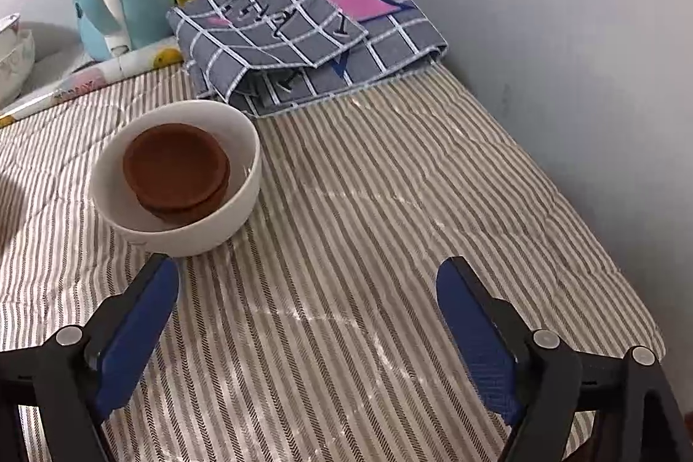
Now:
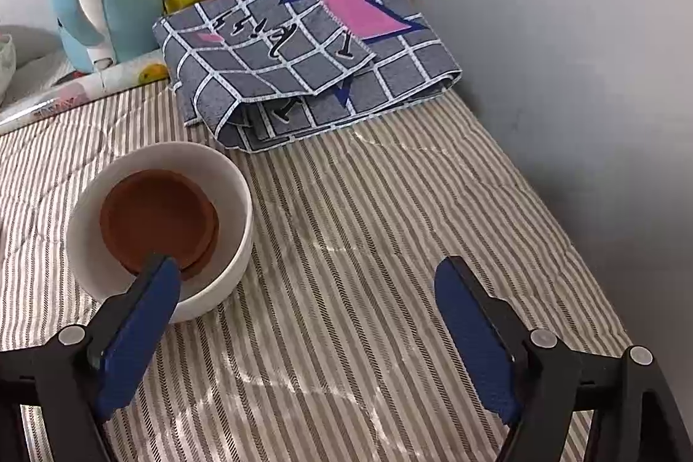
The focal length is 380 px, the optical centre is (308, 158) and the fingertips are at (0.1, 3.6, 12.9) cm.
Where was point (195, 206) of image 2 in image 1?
[208, 153]
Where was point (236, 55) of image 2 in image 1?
[242, 35]
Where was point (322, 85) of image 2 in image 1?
[321, 59]
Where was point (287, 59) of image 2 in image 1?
[288, 38]
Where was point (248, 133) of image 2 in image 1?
[255, 101]
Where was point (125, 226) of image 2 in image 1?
[145, 171]
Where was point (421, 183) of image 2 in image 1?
[414, 139]
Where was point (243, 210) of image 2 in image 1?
[252, 157]
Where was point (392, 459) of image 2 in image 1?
[396, 386]
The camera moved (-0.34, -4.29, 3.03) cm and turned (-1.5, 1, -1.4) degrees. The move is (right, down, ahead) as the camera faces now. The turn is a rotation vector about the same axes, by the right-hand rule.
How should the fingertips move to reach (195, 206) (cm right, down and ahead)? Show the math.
Match in image 1: (208, 153)
Lens distortion: small
Corrected for the turn = (208, 153) rotated by (1.5, -1, 1.4) degrees = (201, 140)
Parallax in y = 140 - 206 = -66 px
Pixels from centre = 140 - 158 = -18 px
Depth = (focal length · move down - pixels from centre · move ahead) / parallax = (380 · (-4.29) - (-18) · 3.03) / (-66) = (-1630.2 - (-54.54)) / (-66) = -1575.66 / (-66) = 23.9 cm
Right of the camera ≈ -7.4 cm
Down from the camera ≈ 3.1 cm
From the fingertips = (right, down, depth) - fingertips = (-7.4, 3.1, 23.9) - (0.1, 3.6, 12.9) = (-7.5, -0.5, 11.0) cm
Between the fingers? no
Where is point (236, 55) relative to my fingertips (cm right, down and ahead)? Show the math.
Match in image 1: (242, 35)
Lens distortion: too large to triangulate
Depth ≈ 33.5 cm
Right of the camera ≈ -6.6 cm
Down from the camera ≈ -9.5 cm
From the fingertips = (right, down, depth) - fingertips = (-6.6, -9.5, 33.5) - (0.1, 3.6, 12.9) = (-6.7, -13.1, 20.6) cm
Between the fingers? no
